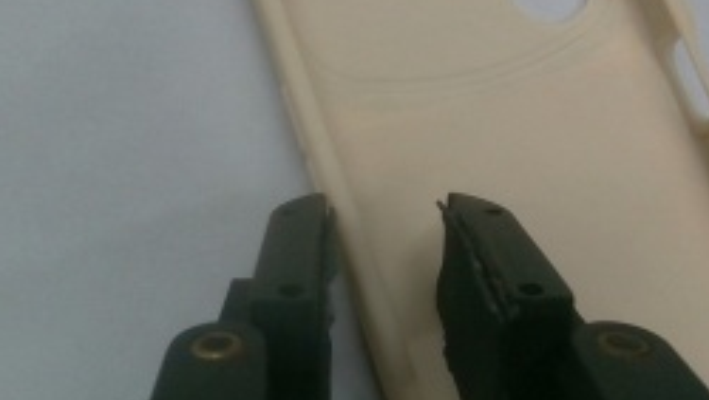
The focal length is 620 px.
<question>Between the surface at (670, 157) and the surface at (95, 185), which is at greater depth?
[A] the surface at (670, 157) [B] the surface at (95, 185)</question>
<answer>A</answer>
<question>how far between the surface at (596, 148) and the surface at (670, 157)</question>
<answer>1.6cm</answer>
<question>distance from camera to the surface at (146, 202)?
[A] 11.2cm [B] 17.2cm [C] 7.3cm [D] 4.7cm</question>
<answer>A</answer>
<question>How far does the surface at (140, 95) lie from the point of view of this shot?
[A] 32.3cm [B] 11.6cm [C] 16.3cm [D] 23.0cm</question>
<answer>B</answer>
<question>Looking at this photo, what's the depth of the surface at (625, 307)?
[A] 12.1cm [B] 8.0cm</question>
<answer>A</answer>
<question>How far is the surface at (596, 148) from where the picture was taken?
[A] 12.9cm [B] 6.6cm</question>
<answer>A</answer>
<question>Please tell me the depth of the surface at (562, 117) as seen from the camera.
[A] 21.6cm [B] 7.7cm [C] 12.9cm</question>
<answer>C</answer>
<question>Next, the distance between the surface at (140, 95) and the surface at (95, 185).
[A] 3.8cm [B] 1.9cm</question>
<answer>B</answer>
